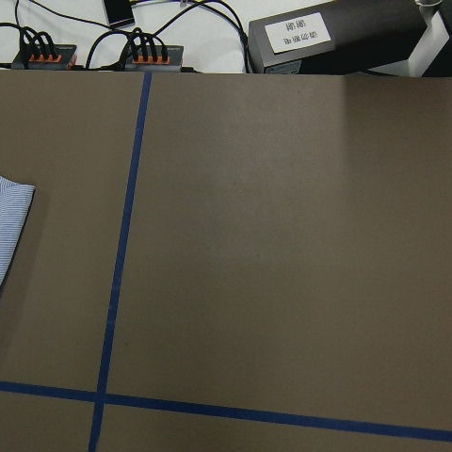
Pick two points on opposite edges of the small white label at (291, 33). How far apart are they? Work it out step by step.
Physical span: about 7.9 cm
Edges: (269, 40), (325, 25)
Span in the image = sqrt((325 - 269)^2 + (40 - 25)^2) = 58 px
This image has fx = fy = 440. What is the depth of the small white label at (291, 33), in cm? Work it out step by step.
Depth = focal length * physical span / span in the image = 440 * 7.9 / 58 = 59.9 cm
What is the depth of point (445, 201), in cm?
48.1
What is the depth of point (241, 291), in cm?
47.5
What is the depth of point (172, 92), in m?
0.556
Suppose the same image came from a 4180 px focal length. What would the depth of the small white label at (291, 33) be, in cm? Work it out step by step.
Depth = focal length * physical span / span in the image = 4180 * 7.9 / 58 = 569.3 cm
